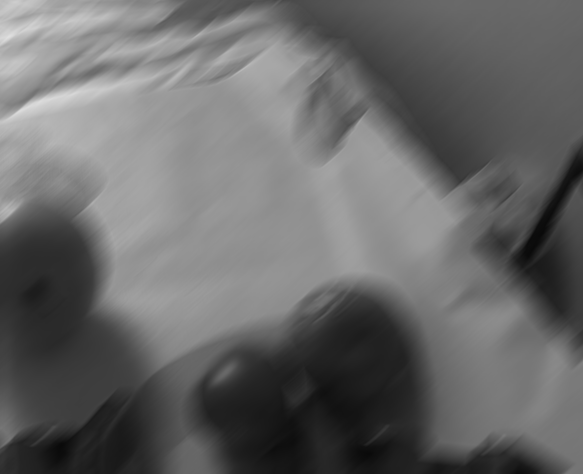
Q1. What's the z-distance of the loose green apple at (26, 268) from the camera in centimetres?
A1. 14.8 centimetres

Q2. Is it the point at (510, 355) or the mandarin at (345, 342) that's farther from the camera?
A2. the mandarin at (345, 342)

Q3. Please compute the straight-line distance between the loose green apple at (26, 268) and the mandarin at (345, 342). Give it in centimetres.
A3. 9.9 centimetres

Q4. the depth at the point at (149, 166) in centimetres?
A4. 25.5 centimetres

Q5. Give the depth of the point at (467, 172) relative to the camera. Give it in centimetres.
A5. 83.8 centimetres

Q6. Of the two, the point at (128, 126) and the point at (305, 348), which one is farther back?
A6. the point at (128, 126)

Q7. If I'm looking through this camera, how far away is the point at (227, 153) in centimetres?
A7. 26.8 centimetres

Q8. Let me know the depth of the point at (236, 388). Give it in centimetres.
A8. 14.7 centimetres

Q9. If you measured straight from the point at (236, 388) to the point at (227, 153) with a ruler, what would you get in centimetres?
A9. 14.9 centimetres

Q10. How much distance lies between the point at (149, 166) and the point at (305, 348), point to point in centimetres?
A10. 14.0 centimetres

